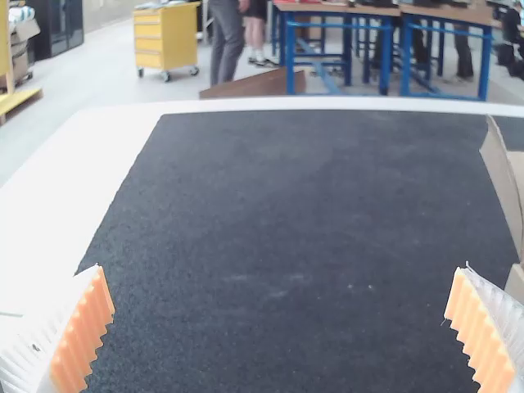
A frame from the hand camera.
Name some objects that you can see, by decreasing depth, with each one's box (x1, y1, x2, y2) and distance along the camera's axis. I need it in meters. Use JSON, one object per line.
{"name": "black cabinet", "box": [26, 0, 84, 60], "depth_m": 6.066}
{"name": "yellow drawer cabinet", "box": [133, 2, 200, 82], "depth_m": 4.898}
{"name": "cardboard box", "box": [200, 67, 305, 99], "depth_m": 3.261}
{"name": "blue metal workbench", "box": [400, 5, 493, 101], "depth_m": 3.104}
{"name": "brown cardboard sheet", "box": [480, 116, 524, 260], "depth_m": 0.343}

